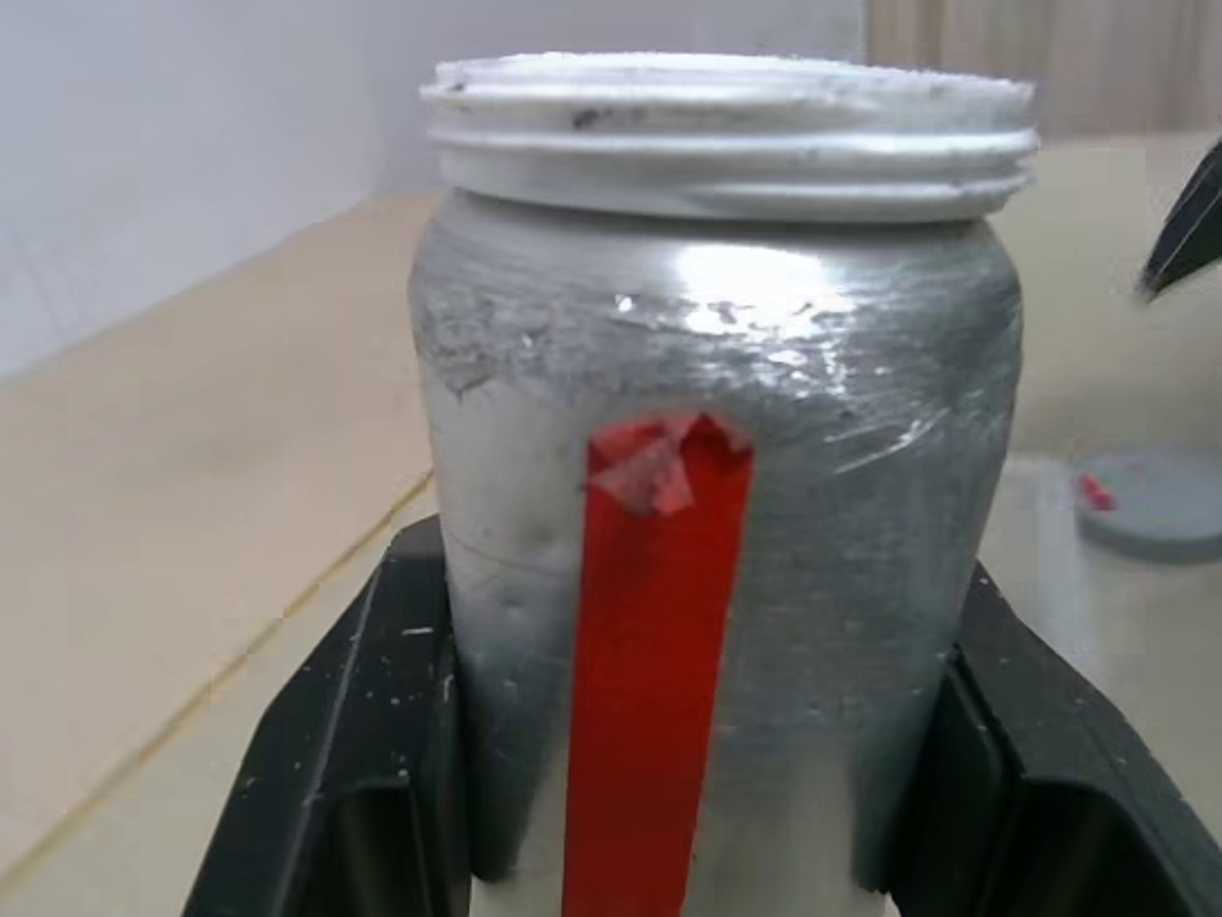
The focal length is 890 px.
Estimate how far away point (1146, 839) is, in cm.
5.6
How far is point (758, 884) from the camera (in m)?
0.067
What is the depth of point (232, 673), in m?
0.267
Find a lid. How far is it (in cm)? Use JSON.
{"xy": [657, 135], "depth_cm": 5.3}
